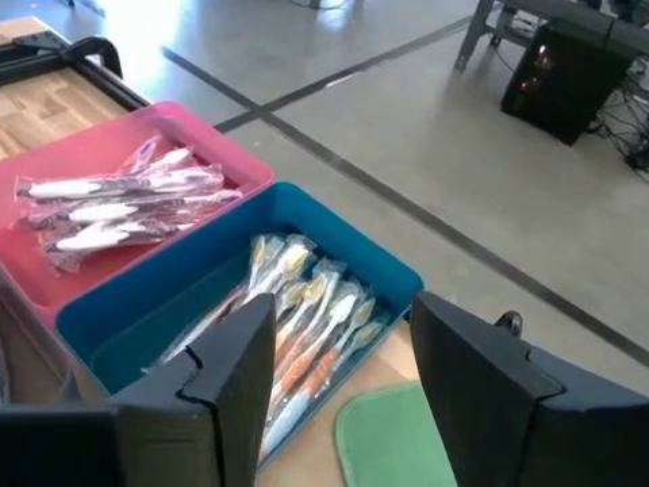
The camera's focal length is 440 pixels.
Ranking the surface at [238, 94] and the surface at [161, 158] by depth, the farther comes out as the surface at [238, 94].
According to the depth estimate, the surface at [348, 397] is 38.4cm from the camera.
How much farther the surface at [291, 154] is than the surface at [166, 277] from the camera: 160.7cm.
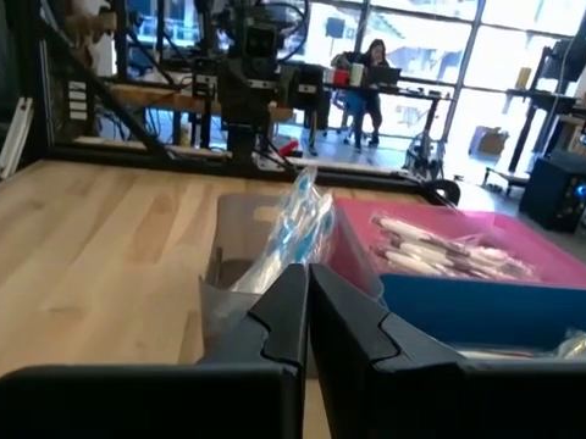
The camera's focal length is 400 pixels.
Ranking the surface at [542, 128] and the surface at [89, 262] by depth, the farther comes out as the surface at [542, 128].
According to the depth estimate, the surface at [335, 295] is 8.4cm from the camera.
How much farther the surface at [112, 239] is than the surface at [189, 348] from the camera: 14.3cm.
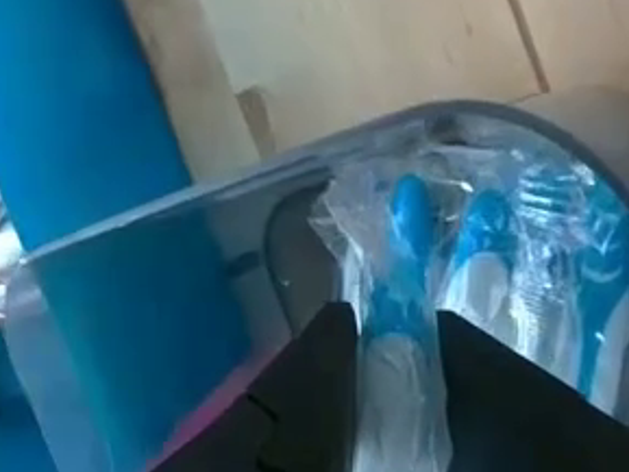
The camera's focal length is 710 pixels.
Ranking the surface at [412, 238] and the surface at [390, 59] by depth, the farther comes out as the surface at [390, 59].
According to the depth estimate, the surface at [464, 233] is 11.8cm from the camera.
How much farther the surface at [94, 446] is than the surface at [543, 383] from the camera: 9.5cm.
